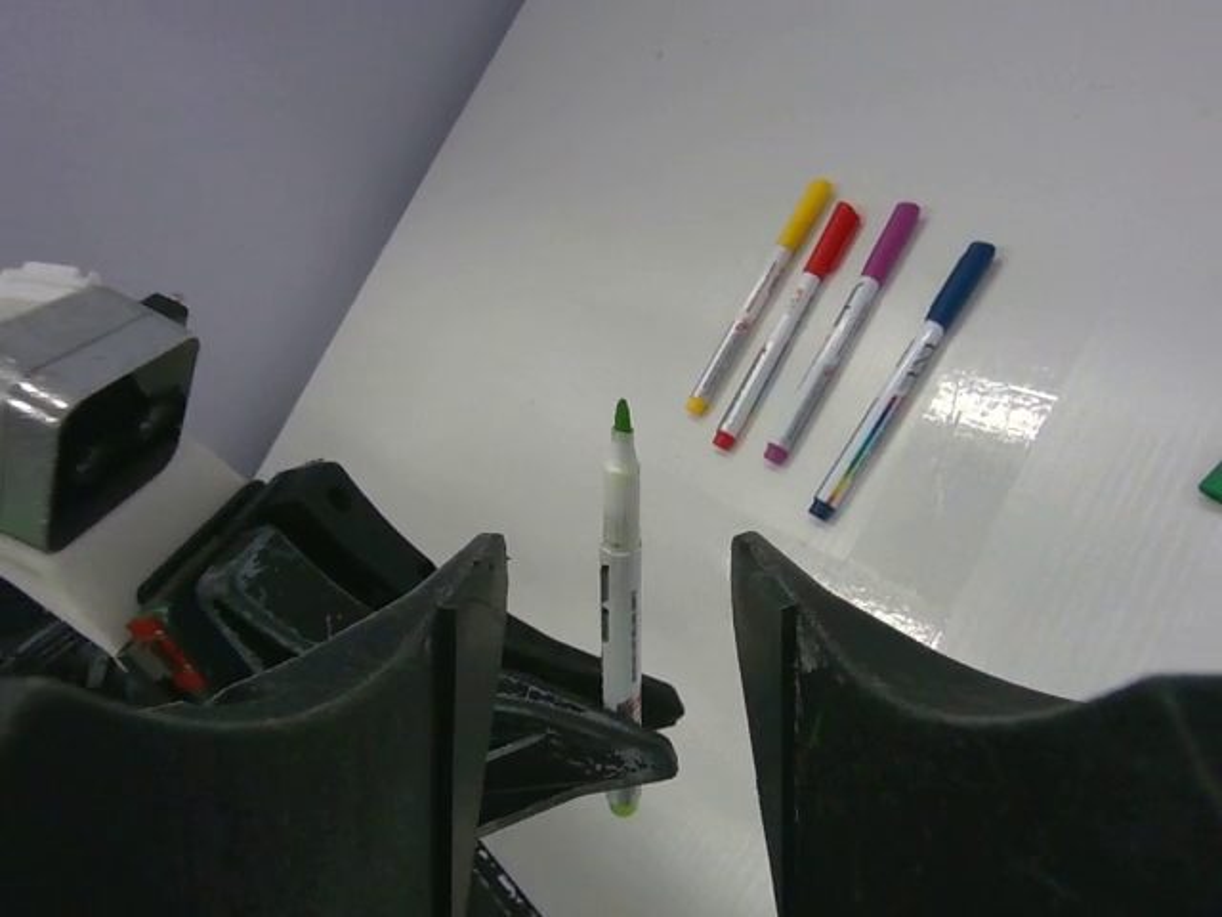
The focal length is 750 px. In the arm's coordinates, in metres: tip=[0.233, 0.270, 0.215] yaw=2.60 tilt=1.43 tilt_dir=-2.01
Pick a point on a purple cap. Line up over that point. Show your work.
Purple cap: at (888, 247)
Where the gripper would land: (918, 706)
Gap right in the picture ≈ 0.032 m, ignoring height (the point only appears left of the landing spot because of the viewpoint)
Gap up in the picture ≈ 0.207 m
Picture right, in the arm's axes = (cos(yaw), sin(yaw)) = (cos(2.60), sin(2.60)) = (-0.857, 0.516)
Picture up, in the arm's axes = (-sin(yaw), cos(yaw)) = (-0.516, -0.857)
Move = gap right * picture right + gap up * picture up = 0.032 * (-0.857, 0.516) + 0.207 * (-0.516, -0.857) = (-0.134, -0.161) m
Goal = tip + move = (0.233, 0.270) + (-0.134, -0.161) = (0.099, 0.109) m
Distance to move = sqrt((-0.134)^2 + (-0.161)^2) = 0.209 m
Lined up to begin with (within 0.02 m)? 0.209 >= 0.02, so no
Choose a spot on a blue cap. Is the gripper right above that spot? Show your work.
Blue cap: at (965, 277)
Where the gripper would land: (918, 706)
Gap right in the picture ≈ 0.059 m
Gap up in the picture ≈ 0.173 m
Picture right, in the arm's axes = (cos(yaw), sin(yaw)) = (cos(2.60), sin(2.60)) = (-0.857, 0.516)
Picture up, in the arm's axes = (-sin(yaw), cos(yaw)) = (-0.516, -0.857)
Move = gap right * picture right + gap up * picture up = 0.059 * (-0.857, 0.516) + 0.173 * (-0.516, -0.857) = (-0.140, -0.118) m
Goal = tip + move = (0.233, 0.270) + (-0.140, -0.118) = (0.093, 0.152) m
Distance to move = sqrt((-0.140)^2 + (-0.118)^2) = 0.183 m
Lined up (within 0.02 m)? 0.183 >= 0.02, so no
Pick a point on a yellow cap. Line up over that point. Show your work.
Yellow cap: at (816, 195)
Where the gripper would land: (918, 706)
Gap right in the picture ≈ 0.003 m
Gap up in the picture ≈ 0.259 m
Picture right, in the arm's axes = (cos(yaw), sin(yaw)) = (cos(2.60), sin(2.60)) = (-0.857, 0.516)
Picture up, in the arm's axes = (-sin(yaw), cos(yaw)) = (-0.516, -0.857)
Move = gap right * picture right + gap up * picture up = 0.003 * (-0.857, 0.516) + 0.259 * (-0.516, -0.857) = (-0.136, -0.220) m
Goal = tip + move = (0.233, 0.270) + (-0.136, -0.220) = (0.097, 0.050) m
Distance to move = sqrt((-0.136)^2 + (-0.220)^2) = 0.259 m
Lined up to begin with (within 0.02 m)? 0.259 >= 0.02, so no
